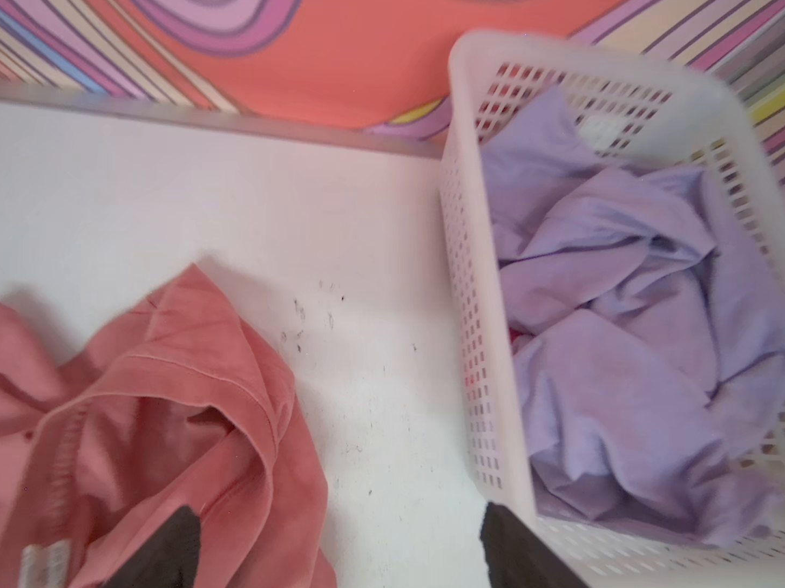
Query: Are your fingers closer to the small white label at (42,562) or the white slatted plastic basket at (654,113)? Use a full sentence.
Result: Between the white slatted plastic basket at (654,113) and the small white label at (42,562), the end-of-arm tool is nearest to the small white label.
